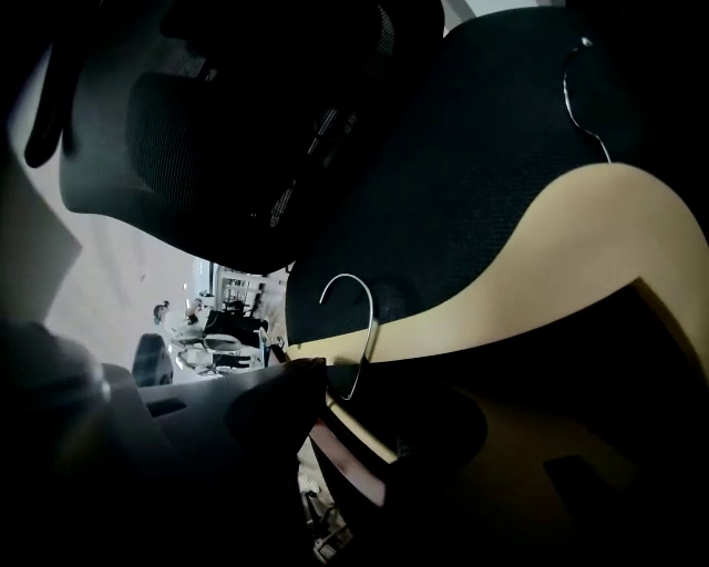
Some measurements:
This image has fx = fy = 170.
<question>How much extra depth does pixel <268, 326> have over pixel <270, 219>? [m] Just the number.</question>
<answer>2.1</answer>
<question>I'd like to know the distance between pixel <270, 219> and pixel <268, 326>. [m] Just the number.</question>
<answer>2.5</answer>
